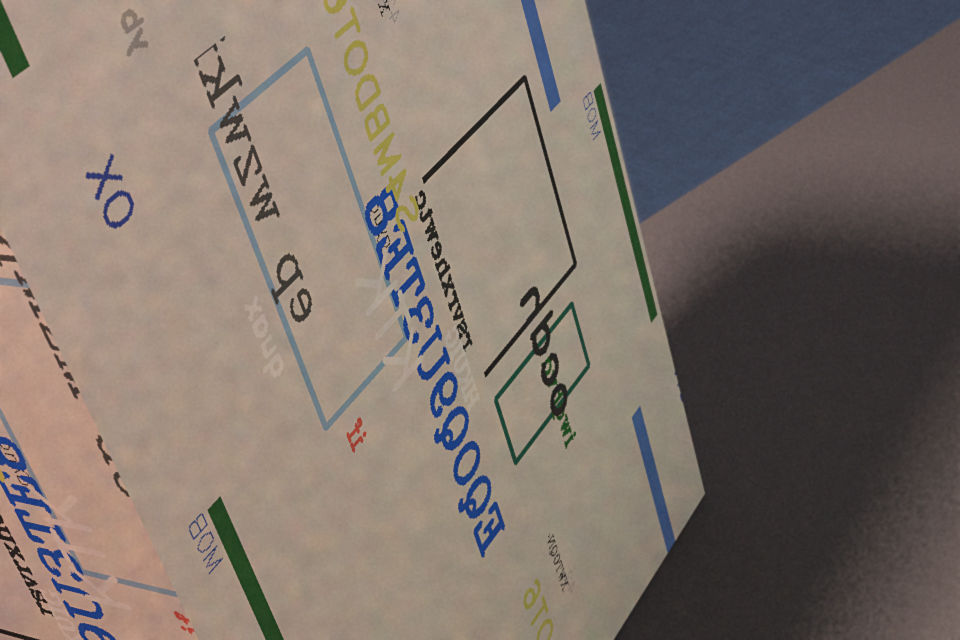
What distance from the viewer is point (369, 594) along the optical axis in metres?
0.320

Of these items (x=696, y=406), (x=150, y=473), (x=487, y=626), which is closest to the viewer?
(x=150, y=473)

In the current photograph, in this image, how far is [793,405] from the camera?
1.524 feet

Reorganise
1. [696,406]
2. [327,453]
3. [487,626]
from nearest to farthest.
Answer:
[327,453] → [487,626] → [696,406]

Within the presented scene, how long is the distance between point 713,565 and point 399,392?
131 mm

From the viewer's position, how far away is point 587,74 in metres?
0.371

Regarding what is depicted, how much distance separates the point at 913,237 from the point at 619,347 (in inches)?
6.43

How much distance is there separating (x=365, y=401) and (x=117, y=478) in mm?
63

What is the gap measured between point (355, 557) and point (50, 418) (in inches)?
2.95

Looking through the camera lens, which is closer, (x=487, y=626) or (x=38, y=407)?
(x=38, y=407)

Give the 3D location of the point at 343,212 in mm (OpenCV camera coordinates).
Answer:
(-25, -19, 303)

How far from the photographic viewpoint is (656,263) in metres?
0.545

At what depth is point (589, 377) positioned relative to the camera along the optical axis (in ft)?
1.260

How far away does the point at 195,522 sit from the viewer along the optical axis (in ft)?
0.908

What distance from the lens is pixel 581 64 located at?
0.369 metres

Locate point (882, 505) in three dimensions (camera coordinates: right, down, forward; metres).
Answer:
(0.102, 0.047, 0.421)

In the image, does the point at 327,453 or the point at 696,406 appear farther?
the point at 696,406

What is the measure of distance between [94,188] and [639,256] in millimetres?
177

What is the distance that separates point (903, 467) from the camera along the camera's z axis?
0.431 m

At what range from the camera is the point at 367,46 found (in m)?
0.304

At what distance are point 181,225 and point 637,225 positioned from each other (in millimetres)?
155

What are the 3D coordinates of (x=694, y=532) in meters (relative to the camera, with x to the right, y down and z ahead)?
(0.055, 0.055, 0.431)

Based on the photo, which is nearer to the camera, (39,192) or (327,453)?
(39,192)
